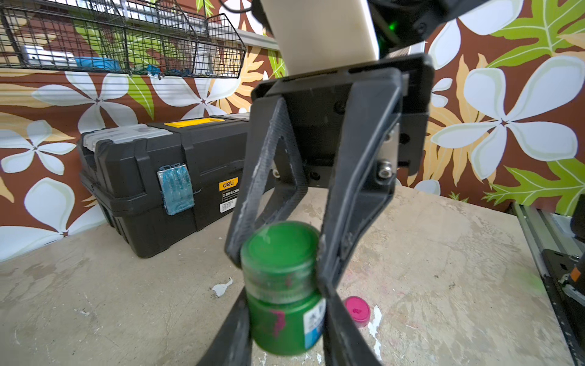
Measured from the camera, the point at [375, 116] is 8.0 cm away.
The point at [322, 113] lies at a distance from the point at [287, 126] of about 2.0 cm.
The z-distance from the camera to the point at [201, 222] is 41.1 cm.
